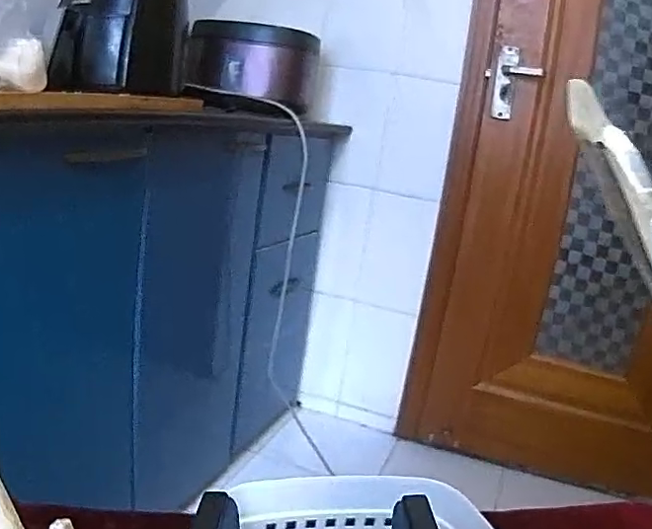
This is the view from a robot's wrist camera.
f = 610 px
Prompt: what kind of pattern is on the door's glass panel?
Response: a checkered pattern

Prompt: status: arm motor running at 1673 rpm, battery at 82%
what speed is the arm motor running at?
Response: the arm motor is running at 1673 rpm.

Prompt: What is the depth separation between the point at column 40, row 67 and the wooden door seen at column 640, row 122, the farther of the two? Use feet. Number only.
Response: 1.5

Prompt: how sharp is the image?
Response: a bit soft and grainy

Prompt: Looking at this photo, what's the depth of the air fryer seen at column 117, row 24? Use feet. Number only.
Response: 3.2

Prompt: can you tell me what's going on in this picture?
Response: it's a tilted view of a kitchen with blue cabinets, appliances on the counter, a cable hanging down to the tiled floor, a wooden door and a white plastic basket at the bottom.

